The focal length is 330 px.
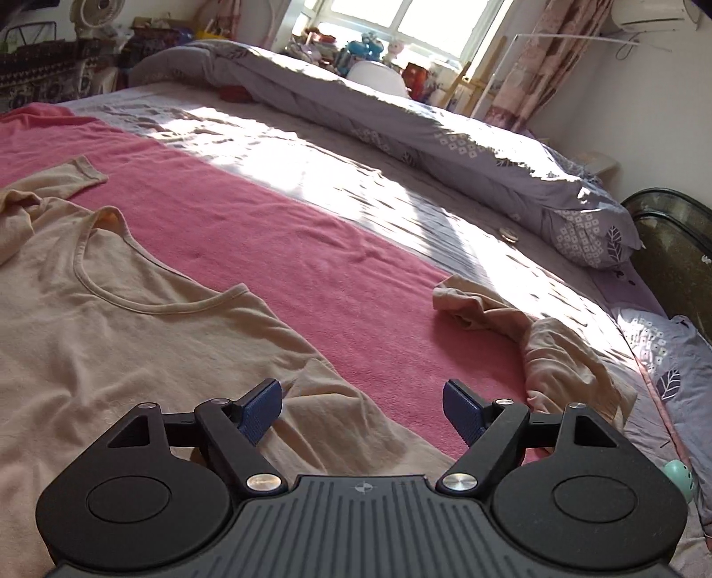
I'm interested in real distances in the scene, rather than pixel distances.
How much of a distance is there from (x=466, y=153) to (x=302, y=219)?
0.64 m

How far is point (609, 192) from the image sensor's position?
4.283ft

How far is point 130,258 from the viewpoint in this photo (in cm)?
23.8

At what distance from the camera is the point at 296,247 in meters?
0.37

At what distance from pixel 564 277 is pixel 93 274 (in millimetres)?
944

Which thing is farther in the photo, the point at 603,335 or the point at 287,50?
the point at 287,50

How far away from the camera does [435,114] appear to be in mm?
897

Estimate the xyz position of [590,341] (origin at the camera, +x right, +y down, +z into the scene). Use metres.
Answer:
(0.458, 0.070, 0.556)

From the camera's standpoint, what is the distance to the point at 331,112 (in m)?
0.86

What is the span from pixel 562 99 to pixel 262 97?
6.885ft

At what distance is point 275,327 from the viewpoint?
248 millimetres

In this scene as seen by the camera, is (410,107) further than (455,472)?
Yes

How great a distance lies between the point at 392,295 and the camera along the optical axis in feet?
1.25

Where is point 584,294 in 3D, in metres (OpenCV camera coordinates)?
(0.582, -0.033, 0.739)

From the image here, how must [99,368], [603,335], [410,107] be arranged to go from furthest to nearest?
[410,107] → [603,335] → [99,368]

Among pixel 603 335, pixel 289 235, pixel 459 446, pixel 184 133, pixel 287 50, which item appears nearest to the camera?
pixel 459 446

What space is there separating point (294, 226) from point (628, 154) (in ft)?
5.95

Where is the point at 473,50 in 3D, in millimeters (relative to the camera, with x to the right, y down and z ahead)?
(947, -2215, 2113)

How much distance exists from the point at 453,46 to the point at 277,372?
10.440 ft

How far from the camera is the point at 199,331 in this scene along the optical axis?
218mm

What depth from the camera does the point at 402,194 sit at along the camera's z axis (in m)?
0.70

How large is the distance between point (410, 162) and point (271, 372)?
0.87 metres

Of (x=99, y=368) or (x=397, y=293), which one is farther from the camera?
(x=397, y=293)
